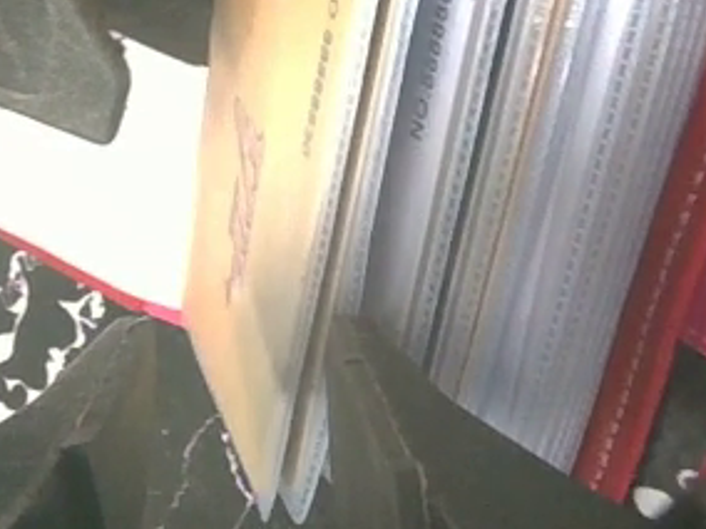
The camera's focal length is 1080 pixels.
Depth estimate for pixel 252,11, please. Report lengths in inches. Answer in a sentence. The z-distance from the camera to pixel 252,11 is 5.9 in.
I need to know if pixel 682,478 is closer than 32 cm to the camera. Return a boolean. true
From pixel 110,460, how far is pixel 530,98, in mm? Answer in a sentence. Taking depth into account, pixel 110,460 and pixel 530,98 are 65 mm apart.
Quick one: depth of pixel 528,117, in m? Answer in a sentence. The camera is separated from pixel 528,117 by 0.132 m.
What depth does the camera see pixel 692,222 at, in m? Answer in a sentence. The depth of pixel 692,222 is 0.148 m.
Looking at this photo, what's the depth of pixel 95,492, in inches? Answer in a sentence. The camera sees pixel 95,492 at a depth of 4.2 in.
